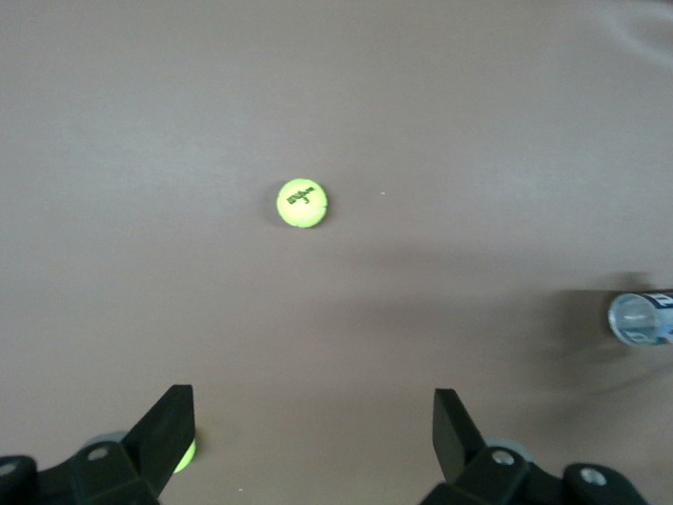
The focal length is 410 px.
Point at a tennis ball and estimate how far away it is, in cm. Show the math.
Pixel: (302, 199)
Opposite edges: (277, 203), (327, 203)
Apparent span = 327 − 277 = 50 px
Actual span ≈ 7.0 cm
Depth = focal length × actual span ÷ apparent span = 410 × 7.0 ÷ 50 = 57.4 cm
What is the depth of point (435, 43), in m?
0.60
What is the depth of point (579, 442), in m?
0.70
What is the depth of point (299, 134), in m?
0.60
